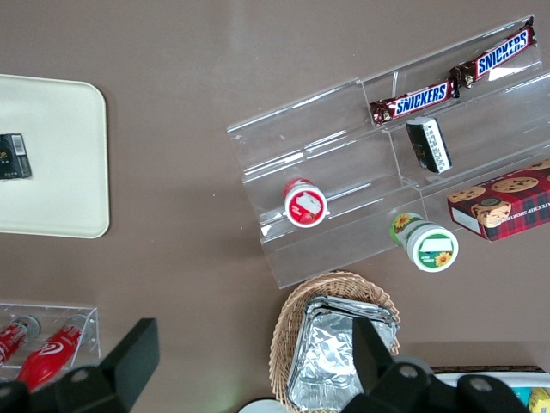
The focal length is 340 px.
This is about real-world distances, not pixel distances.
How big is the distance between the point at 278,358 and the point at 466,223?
1.308 feet

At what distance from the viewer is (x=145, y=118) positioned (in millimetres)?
560

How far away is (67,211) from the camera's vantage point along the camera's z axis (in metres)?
0.598

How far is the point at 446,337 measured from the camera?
0.667 metres

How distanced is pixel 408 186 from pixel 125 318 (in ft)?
1.858

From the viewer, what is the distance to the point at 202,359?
26.32 inches

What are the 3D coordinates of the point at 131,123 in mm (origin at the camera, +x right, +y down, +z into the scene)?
(-245, -132, 562)

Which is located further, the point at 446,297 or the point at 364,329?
the point at 446,297

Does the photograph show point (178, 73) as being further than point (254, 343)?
No

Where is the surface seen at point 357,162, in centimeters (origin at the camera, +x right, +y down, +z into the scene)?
(13.1, -7.1, 58.0)

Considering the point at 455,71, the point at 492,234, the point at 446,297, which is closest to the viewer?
the point at 492,234

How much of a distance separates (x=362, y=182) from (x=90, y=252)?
1.633ft

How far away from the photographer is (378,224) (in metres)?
0.484

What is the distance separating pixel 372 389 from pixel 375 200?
1.650 feet

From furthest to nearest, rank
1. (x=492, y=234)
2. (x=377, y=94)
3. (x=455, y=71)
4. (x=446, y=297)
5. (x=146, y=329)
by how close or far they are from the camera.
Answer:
(x=446, y=297)
(x=377, y=94)
(x=455, y=71)
(x=492, y=234)
(x=146, y=329)

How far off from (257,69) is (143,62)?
0.589 feet

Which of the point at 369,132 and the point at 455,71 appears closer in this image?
the point at 455,71

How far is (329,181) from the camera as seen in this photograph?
58.6cm

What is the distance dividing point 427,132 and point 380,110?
0.100 meters

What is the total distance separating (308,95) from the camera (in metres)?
0.551

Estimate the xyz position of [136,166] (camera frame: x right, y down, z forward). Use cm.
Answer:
(-24.4, -6.3, 57.9)

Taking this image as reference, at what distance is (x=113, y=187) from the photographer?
0.586 metres

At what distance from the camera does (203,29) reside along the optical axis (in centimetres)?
52.8
